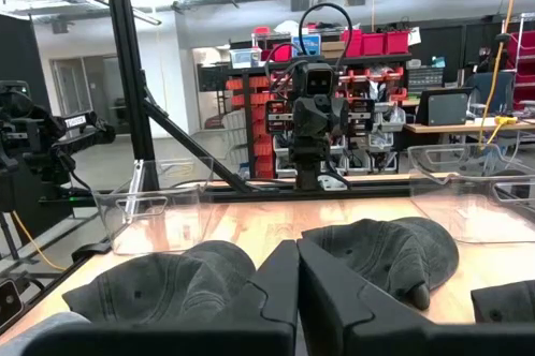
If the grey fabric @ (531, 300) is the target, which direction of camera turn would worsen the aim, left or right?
left

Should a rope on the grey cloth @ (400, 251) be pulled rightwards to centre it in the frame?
no

